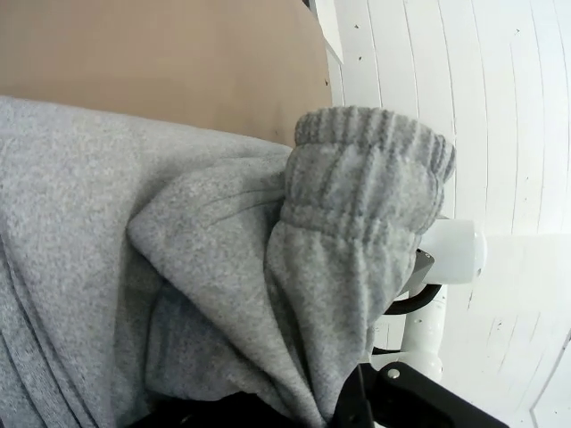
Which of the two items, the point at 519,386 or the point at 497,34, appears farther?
the point at 519,386

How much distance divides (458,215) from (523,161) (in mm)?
497

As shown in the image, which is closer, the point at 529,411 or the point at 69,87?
the point at 69,87

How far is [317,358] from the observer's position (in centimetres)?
8.1

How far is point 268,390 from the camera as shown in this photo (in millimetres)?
77

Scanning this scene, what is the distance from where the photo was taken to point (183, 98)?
5.62 inches

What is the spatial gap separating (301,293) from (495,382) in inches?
111.83

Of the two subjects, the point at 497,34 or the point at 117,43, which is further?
the point at 497,34

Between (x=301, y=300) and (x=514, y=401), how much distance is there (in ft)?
10.495

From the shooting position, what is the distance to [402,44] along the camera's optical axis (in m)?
1.336

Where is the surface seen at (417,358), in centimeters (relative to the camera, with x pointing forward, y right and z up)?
(64.1, 30.1, -31.5)

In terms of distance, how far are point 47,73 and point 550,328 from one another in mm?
2710

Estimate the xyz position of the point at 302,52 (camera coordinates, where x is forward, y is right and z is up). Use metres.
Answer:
(0.416, 0.024, 0.236)

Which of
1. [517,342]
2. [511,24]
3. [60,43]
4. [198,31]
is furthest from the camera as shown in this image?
[517,342]

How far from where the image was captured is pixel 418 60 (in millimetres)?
1354

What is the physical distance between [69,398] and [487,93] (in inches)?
71.22

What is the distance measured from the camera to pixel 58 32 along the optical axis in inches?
2.80

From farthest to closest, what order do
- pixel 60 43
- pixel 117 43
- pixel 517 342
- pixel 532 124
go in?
pixel 517 342
pixel 532 124
pixel 117 43
pixel 60 43

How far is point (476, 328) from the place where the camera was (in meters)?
1.842

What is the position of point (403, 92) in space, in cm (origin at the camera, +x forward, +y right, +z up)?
(143.9, 58.7, 62.4)

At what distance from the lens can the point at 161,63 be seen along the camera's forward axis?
126 millimetres

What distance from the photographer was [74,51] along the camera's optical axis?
79 mm

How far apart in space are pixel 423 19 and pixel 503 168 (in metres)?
0.891
